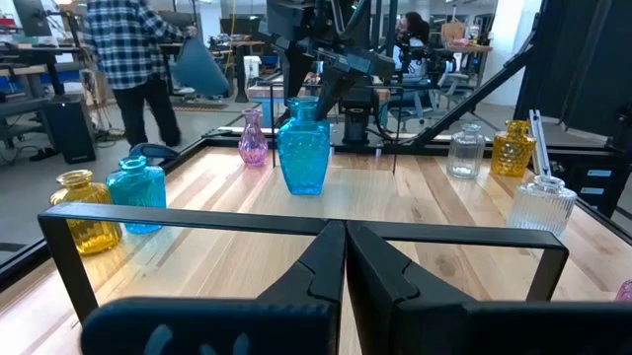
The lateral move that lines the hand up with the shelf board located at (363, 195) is 6.7 cm to the right.
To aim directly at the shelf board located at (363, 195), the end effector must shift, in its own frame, down.
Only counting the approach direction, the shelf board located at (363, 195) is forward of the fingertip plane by 41.0 cm.
